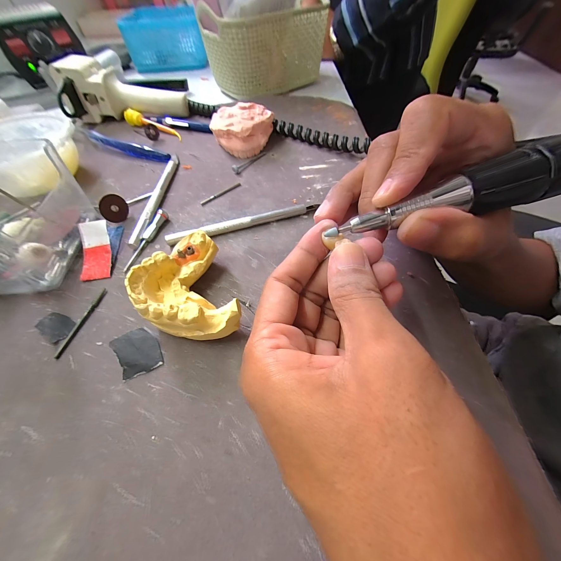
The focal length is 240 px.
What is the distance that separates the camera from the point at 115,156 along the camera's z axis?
0.269m

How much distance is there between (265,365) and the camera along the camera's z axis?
86 millimetres

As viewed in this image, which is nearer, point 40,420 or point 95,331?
point 40,420

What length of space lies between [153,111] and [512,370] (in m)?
0.565

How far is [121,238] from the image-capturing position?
19.7 cm

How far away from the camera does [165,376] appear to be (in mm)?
135

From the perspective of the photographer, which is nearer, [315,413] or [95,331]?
[315,413]

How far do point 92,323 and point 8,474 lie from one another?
0.077 meters

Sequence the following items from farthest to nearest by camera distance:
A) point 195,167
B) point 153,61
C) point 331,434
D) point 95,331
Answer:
1. point 153,61
2. point 195,167
3. point 95,331
4. point 331,434

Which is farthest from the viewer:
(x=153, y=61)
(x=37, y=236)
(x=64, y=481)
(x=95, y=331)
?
(x=153, y=61)

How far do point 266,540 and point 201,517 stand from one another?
29 millimetres

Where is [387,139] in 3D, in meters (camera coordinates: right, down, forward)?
(0.053, -0.070, 0.118)

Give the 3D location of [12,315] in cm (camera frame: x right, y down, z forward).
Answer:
(-18.3, 2.4, 16.3)

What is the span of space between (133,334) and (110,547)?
0.093 metres

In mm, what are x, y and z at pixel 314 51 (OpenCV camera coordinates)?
(48, -321, 334)

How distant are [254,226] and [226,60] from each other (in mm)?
258

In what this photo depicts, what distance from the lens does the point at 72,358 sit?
0.144m

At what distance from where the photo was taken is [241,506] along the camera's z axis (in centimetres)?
10.5

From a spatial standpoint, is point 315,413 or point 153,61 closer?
point 315,413

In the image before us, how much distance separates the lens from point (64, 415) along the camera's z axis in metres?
0.128

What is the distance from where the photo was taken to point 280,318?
0.104 meters

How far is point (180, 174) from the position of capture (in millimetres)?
246

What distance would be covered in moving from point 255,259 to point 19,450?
16.2 cm
